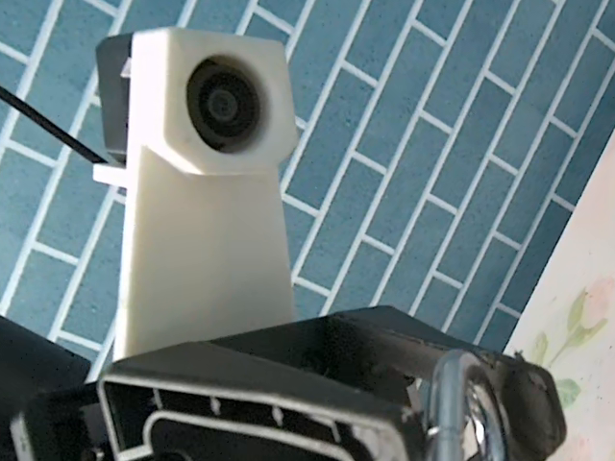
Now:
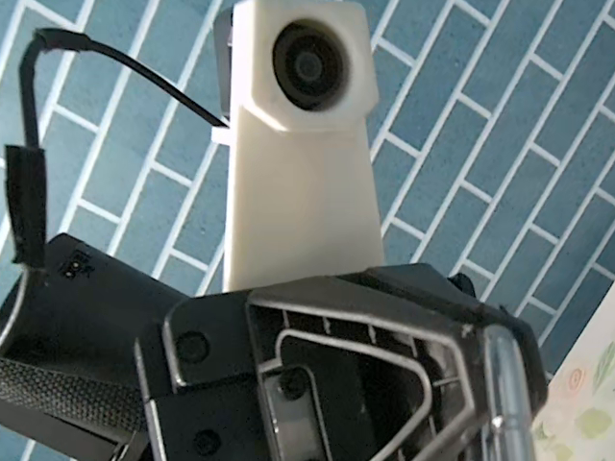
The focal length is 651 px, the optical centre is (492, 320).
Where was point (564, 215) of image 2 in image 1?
[466, 260]
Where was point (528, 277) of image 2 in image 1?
[437, 322]
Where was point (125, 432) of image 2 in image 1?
moved
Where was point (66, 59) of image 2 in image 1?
out of view
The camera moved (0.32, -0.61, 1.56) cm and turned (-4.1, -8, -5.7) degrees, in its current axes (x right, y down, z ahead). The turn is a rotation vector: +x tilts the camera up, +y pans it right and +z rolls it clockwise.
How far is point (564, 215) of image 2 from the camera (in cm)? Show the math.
Same point in image 1: (466, 260)
Lens distortion: small, but non-square pixels can throw off triangulation
Depth by eye ≈ 66.0 cm
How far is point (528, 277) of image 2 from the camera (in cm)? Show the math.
Same point in image 1: (437, 322)
Lens distortion: small
Corrected for the turn = (437, 322) rotated by (4.1, 8, 5.7) degrees = (530, 274)
Parallax in y = 274 - 277 = -3 px, too small to triangulate
Depth by eye ≈ 67.9 cm
